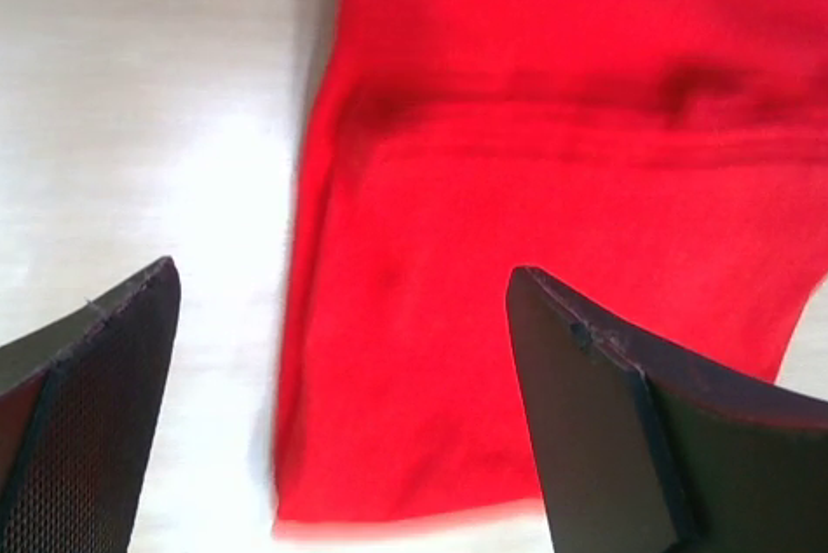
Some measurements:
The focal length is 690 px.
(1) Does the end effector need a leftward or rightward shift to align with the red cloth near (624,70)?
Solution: right
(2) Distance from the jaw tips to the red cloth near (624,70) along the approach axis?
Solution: 11.6 cm
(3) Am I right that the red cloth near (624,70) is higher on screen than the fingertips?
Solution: yes
